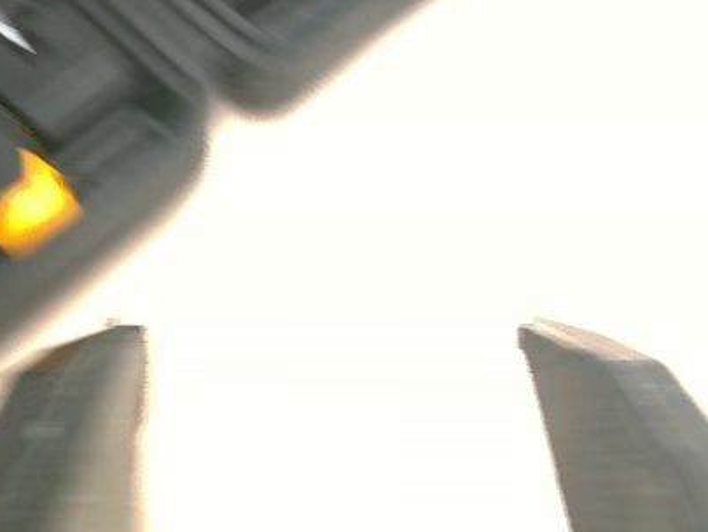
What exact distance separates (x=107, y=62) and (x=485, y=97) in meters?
0.108

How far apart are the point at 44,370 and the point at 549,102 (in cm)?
17.1

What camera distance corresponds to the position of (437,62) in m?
0.210

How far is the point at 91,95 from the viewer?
0.174 metres

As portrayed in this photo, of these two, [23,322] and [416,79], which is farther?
[416,79]

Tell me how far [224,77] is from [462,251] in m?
0.080

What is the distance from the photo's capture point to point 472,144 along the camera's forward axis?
0.199 metres

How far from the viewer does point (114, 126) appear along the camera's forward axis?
172 mm

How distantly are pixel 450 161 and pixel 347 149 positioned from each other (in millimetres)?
29

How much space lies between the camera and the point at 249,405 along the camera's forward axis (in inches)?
6.40

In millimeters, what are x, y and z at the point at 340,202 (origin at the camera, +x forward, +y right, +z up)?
(187, -4, 17)

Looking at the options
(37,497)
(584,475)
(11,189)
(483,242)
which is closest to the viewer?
(37,497)

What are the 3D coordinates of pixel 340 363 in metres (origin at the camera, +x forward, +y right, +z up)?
(0.168, -0.004, -0.024)

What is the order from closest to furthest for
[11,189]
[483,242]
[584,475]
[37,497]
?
[37,497]
[584,475]
[11,189]
[483,242]

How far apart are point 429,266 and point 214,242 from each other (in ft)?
0.187

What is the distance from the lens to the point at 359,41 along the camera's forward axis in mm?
198

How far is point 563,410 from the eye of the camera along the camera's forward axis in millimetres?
89

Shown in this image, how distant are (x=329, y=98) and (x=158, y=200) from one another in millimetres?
62

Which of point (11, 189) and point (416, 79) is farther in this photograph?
point (416, 79)

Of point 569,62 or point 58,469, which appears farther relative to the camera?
point 569,62

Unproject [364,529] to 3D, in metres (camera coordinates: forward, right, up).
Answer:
(0.151, 0.002, -0.058)

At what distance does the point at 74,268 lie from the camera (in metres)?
0.159

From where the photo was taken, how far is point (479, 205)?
19.0 centimetres
